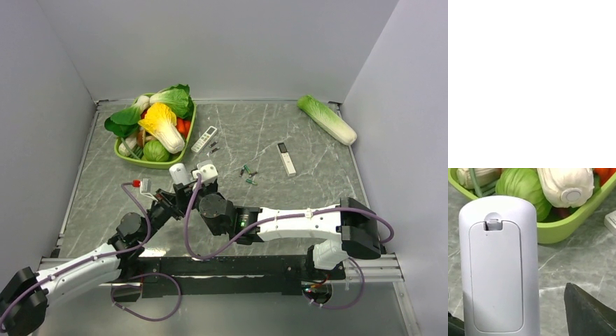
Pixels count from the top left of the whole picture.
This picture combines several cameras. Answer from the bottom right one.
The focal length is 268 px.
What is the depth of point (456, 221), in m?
0.524
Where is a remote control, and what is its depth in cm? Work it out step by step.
Position in the image: (497, 279)
Opposite edges: (462, 287), (537, 285)
Span in the image = √((537 - 462)² + (287 - 285)²) = 75 px
Actual span ≈ 4.3 cm
Distance from the camera = focal length × actual span / span in the image = 268 × 4.3 / 75 = 15.4 cm
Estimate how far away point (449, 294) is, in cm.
43.5
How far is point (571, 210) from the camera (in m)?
0.411
